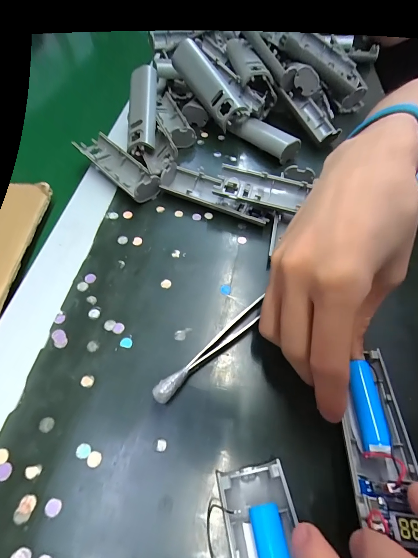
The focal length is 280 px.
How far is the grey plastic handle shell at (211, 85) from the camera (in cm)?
30.6
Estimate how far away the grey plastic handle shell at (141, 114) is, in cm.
29.7
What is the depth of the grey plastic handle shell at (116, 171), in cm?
27.7
